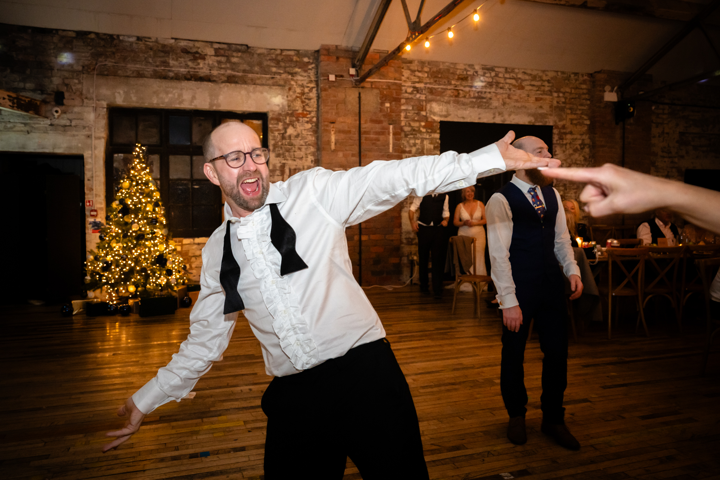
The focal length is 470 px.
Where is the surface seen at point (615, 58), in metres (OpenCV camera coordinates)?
(4.77, -3.38, 8.80)

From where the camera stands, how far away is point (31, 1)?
641cm

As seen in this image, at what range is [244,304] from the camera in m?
1.46

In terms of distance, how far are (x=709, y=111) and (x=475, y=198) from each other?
5460 mm

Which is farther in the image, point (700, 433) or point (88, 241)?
point (88, 241)

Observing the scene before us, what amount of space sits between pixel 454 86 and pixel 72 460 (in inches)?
305

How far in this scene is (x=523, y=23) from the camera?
7797 millimetres

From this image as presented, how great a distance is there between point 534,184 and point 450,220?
6.07m

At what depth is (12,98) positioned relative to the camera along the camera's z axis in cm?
618

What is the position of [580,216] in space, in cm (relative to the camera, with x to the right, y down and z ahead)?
(416, -44, 889)

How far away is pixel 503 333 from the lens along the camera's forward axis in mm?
2619

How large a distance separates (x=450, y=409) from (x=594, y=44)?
7992 millimetres

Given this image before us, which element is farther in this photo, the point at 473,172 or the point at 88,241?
the point at 88,241

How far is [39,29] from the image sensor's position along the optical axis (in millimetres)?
6762

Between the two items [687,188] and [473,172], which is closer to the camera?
[687,188]

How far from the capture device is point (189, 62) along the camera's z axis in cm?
729

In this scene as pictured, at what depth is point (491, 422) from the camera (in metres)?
2.81

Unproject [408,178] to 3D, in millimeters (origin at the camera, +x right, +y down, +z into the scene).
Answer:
(128, -163, 1248)

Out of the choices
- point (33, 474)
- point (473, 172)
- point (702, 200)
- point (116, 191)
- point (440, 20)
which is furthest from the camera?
point (116, 191)

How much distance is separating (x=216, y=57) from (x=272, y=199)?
6.87 m

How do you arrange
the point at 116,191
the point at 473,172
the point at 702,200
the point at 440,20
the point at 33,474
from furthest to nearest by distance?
1. the point at 116,191
2. the point at 440,20
3. the point at 33,474
4. the point at 473,172
5. the point at 702,200

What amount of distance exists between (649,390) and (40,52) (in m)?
8.38

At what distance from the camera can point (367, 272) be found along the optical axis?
26.0ft
